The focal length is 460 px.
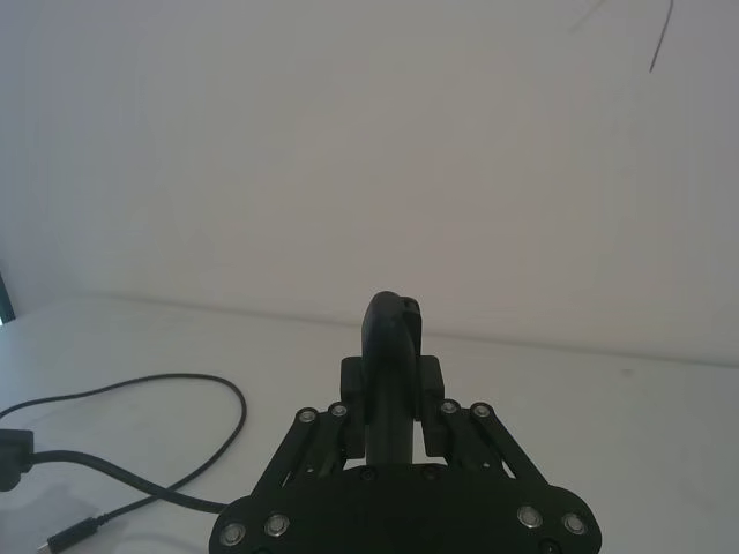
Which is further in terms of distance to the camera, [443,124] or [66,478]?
[443,124]

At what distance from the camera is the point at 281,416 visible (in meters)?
0.40

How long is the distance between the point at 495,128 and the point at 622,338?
0.917 ft

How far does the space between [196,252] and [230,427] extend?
12.17 inches

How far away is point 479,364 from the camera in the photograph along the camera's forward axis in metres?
0.47

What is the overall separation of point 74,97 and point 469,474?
0.68 metres

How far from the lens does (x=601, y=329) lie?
519mm

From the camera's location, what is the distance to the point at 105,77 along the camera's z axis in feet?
1.83

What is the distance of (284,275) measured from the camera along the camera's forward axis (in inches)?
23.73

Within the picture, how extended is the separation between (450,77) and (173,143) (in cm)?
34.6

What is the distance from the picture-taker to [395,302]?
0.16 meters

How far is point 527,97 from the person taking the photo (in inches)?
17.57

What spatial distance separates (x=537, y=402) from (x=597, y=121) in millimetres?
277

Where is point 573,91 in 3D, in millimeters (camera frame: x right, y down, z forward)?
(195, -179, 435)

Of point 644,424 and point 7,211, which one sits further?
point 7,211

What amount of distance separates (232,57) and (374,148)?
0.628 feet

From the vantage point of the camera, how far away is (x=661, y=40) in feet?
1.33

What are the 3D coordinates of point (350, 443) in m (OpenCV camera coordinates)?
(-0.007, 0.053, 0.144)

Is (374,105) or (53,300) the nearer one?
(374,105)

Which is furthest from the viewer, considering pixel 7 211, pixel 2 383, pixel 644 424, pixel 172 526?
pixel 7 211

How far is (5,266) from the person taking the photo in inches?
29.01

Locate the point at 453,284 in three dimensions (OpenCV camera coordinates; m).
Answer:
(0.099, 0.009, 0.551)

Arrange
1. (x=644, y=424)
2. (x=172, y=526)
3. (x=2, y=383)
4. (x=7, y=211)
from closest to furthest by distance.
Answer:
(x=172, y=526)
(x=644, y=424)
(x=2, y=383)
(x=7, y=211)
